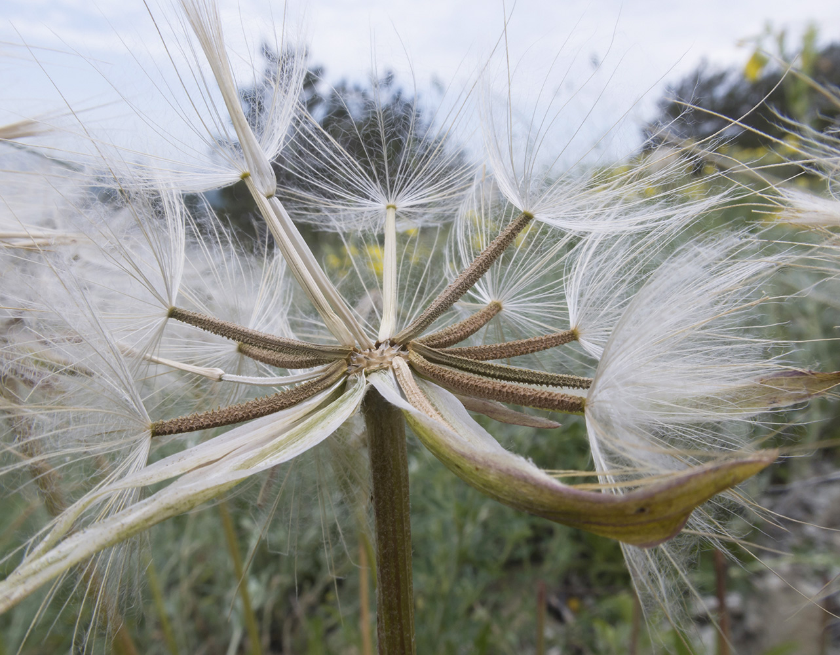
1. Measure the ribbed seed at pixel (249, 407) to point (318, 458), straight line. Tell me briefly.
Estimated: 16 millimetres.
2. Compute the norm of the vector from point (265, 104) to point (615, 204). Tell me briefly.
The distance is about 25 millimetres.
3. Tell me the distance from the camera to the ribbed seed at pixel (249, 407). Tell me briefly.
Roughly 46 millimetres from the viewpoint.
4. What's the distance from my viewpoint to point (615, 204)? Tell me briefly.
The camera is 54 millimetres from point (615, 204).
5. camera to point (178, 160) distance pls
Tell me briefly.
Estimated at 51 millimetres.
